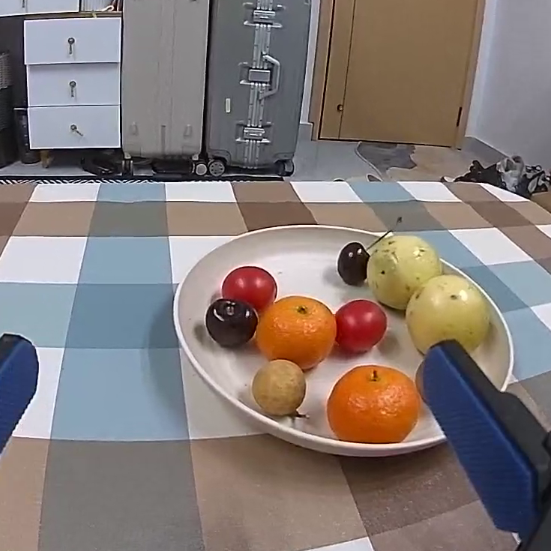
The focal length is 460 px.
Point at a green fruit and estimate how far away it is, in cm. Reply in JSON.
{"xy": [405, 262], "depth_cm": 26.3}
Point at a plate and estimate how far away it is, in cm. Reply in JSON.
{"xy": [301, 256], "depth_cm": 33.2}
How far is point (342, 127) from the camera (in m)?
2.36
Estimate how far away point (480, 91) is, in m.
2.37
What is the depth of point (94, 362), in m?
0.23
